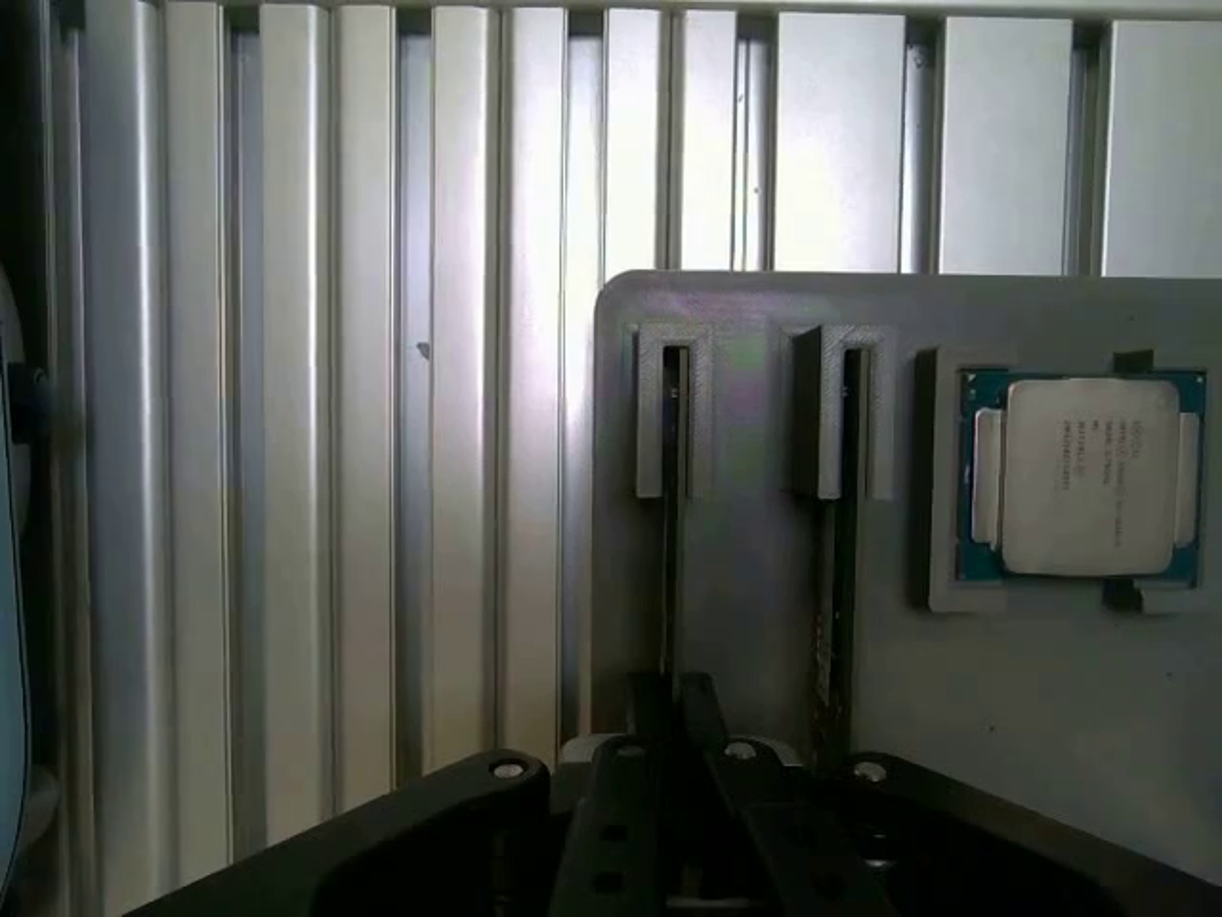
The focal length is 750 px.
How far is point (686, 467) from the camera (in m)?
0.149
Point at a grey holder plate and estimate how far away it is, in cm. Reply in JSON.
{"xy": [1058, 702], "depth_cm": 17.4}
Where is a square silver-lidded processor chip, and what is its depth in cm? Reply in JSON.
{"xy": [1093, 444], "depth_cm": 15.7}
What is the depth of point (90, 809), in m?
0.182
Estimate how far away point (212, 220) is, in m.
0.177
